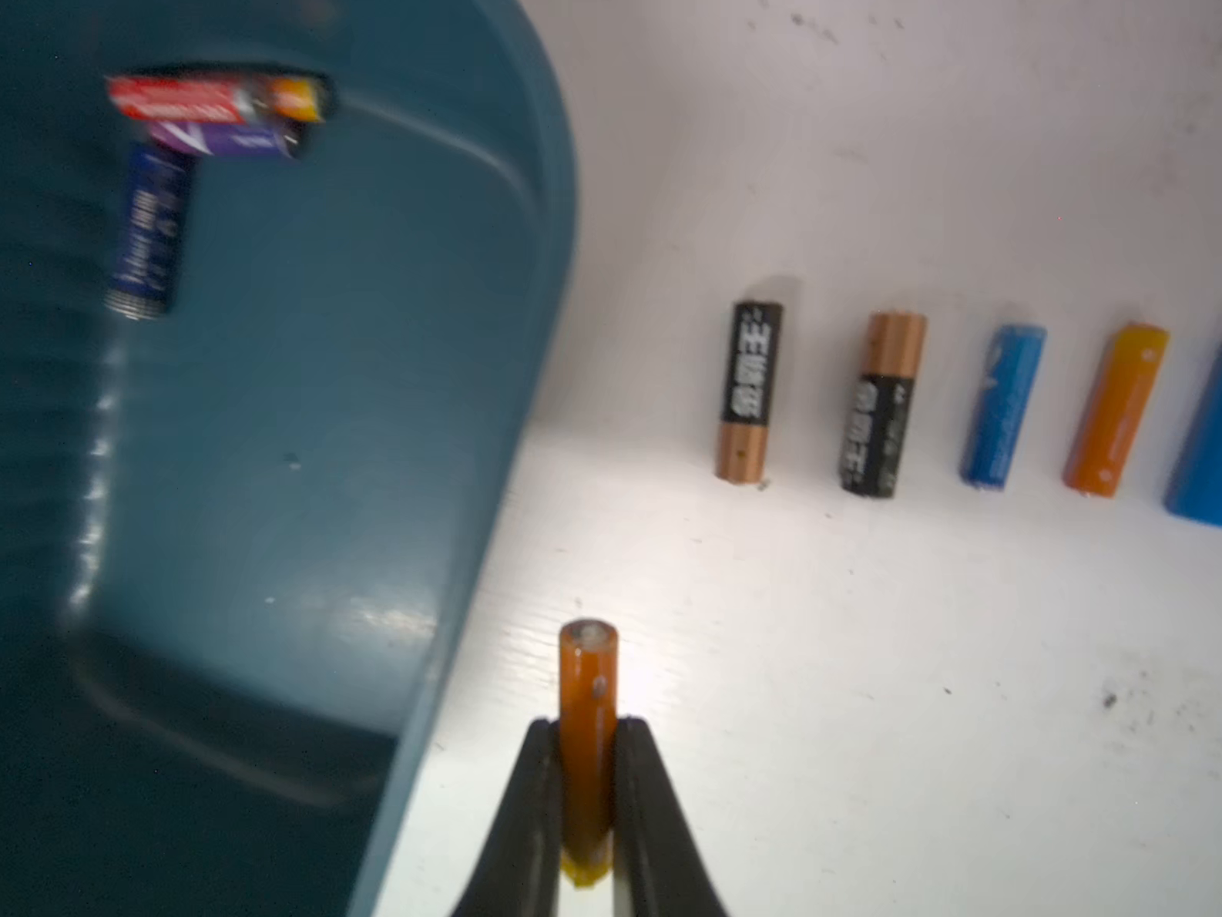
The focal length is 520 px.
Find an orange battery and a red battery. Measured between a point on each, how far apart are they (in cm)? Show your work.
Orange battery: pixel (1135, 353), depth ≈ 13.7 cm
Red battery: pixel (220, 99), depth ≈ 14.1 cm
Offset across the image ≈ 25.4 cm
Depth offset = 14.1 − 13.7 = 0.4 cm
Total distance = √(offset across the image² + depth offset²) = √(25.4² + 0.4²) = 25.4 cm
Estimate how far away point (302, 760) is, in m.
0.185
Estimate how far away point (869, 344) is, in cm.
14.3
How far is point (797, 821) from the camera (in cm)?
17.6
